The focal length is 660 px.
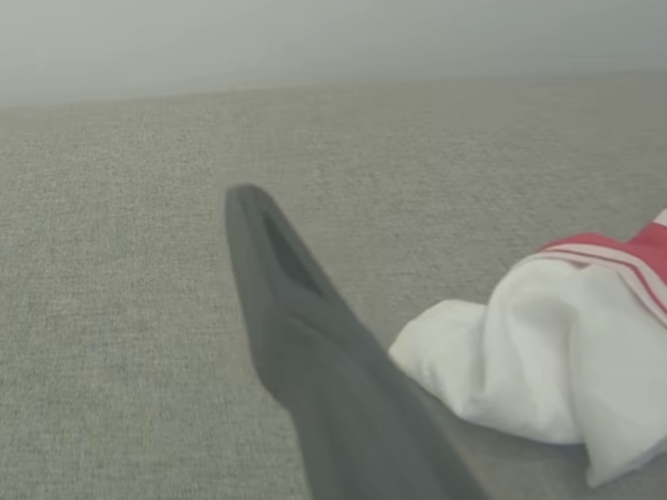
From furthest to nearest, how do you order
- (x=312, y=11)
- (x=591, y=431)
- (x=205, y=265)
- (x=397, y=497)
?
(x=312, y=11)
(x=205, y=265)
(x=591, y=431)
(x=397, y=497)

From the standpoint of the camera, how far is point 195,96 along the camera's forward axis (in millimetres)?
418

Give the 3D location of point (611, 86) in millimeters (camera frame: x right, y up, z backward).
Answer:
(164, 101, -452)

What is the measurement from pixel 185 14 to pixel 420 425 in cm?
53.2

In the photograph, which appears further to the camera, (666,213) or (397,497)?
(666,213)

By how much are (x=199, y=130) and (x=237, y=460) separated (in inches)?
8.33

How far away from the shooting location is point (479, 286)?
285 millimetres

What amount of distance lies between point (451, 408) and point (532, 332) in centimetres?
3.5

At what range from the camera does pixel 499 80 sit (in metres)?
0.450

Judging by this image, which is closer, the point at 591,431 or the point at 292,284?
the point at 292,284

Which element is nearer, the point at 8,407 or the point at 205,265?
the point at 8,407

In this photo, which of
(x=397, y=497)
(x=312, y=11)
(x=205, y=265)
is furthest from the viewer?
(x=312, y=11)

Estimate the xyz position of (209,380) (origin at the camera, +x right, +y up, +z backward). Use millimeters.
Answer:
(-43, -46, -234)

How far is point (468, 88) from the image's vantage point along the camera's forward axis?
17.39 inches

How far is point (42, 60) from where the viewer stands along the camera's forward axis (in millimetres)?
532

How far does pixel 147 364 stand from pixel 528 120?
0.865ft

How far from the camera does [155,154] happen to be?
346 millimetres

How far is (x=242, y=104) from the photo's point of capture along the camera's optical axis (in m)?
0.410

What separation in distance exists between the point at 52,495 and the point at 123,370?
49 millimetres

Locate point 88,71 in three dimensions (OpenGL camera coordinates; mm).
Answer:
(-213, 159, -549)

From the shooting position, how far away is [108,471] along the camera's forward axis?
0.204m

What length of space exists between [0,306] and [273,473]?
12.4 centimetres

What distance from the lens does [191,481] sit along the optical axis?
0.207m
